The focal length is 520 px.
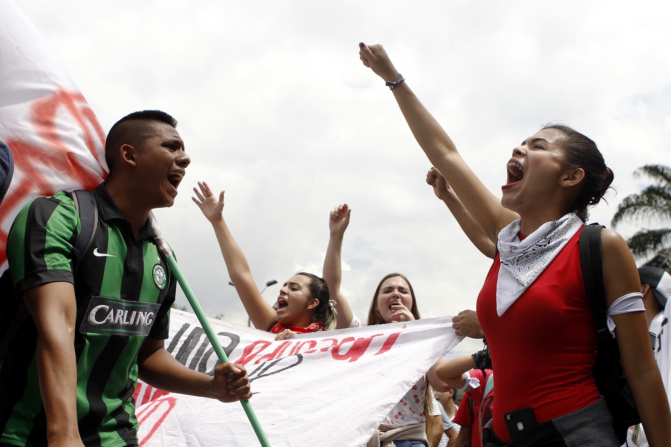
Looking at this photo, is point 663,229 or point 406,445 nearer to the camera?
point 406,445

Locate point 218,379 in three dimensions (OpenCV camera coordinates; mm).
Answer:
(-472, 631, 2109)

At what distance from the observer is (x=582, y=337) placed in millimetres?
1782

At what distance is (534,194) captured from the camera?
213 centimetres

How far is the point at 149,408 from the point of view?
291 cm

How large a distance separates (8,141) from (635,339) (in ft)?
7.63

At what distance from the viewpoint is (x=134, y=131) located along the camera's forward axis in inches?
82.9

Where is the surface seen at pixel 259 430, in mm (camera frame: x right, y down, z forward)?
(-329, 902, 2277)

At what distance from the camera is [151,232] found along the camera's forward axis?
215cm

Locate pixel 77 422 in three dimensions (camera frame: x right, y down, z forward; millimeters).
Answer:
(-811, 629, 1648)

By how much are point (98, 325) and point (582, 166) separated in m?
1.93

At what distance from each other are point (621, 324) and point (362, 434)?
1.44 meters

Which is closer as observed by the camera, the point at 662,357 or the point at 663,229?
the point at 662,357

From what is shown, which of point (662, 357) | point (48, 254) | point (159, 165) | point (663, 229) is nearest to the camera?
point (48, 254)

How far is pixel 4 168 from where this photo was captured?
1.53 meters

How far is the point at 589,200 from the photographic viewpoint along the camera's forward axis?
219cm

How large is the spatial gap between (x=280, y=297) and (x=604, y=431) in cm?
312

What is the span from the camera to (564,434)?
1672mm

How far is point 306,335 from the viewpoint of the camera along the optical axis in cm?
370

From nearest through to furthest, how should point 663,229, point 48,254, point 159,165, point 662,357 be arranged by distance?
point 48,254, point 159,165, point 662,357, point 663,229

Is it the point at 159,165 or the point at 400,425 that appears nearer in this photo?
the point at 159,165

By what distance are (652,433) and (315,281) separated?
3.24m

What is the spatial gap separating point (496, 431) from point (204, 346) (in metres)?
2.23
